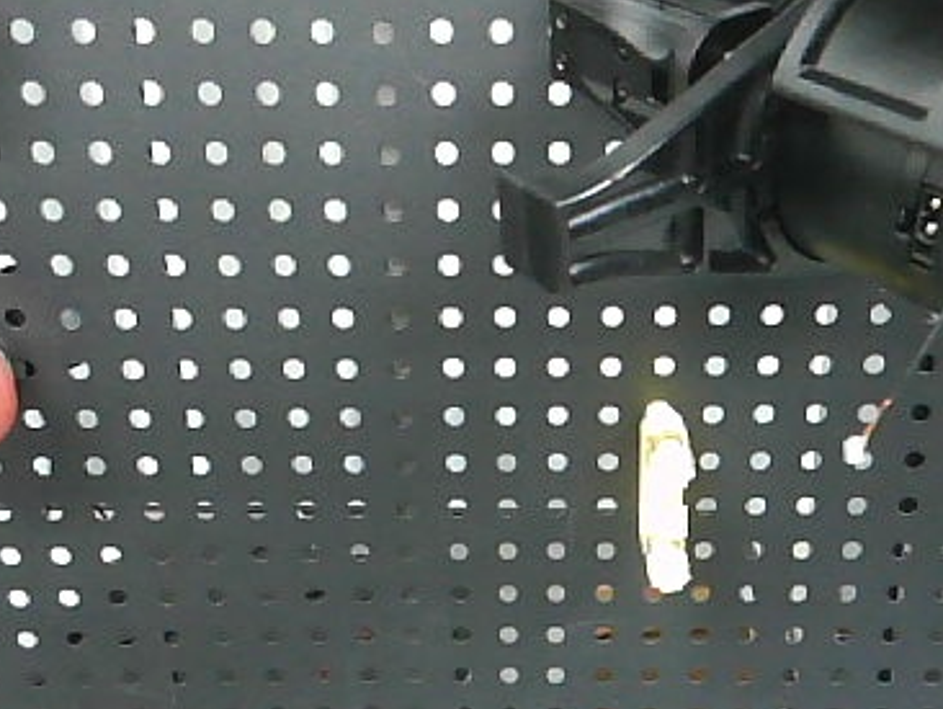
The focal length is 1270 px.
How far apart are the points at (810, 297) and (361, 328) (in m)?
0.132
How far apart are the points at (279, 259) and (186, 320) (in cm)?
3.3
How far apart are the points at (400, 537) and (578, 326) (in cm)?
9.0
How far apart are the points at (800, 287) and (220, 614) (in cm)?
21.1
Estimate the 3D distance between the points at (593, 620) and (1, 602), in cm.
19.4
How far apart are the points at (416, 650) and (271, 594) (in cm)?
5.1
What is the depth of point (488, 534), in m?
0.406
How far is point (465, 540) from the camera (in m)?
0.407
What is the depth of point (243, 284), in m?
0.367
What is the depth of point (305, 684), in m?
0.429
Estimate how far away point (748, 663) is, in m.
0.424
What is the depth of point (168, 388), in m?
0.380
